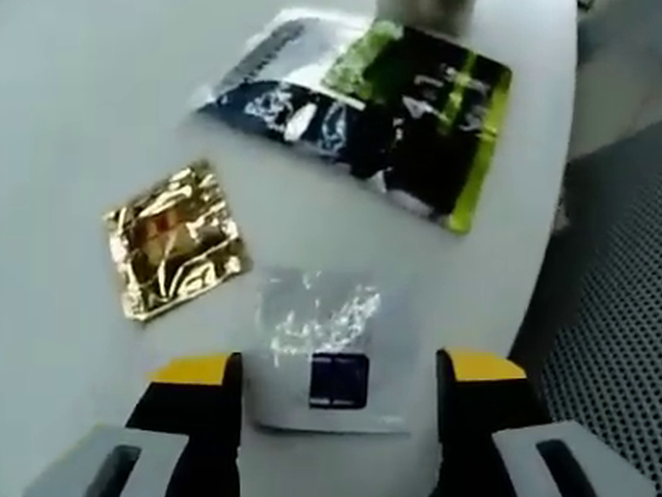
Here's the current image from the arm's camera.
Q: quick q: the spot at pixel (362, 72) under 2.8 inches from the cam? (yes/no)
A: No
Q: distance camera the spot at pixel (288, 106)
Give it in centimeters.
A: Around 16.3 centimeters.
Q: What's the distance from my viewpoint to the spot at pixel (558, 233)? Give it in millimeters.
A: Maybe 147 millimeters.
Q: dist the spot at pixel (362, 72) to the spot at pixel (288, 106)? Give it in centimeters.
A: Somewhere around 4.6 centimeters.
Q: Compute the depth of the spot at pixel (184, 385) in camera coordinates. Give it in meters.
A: I'd say 0.085 meters.
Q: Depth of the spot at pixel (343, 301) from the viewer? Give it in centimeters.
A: That's 13.5 centimeters.
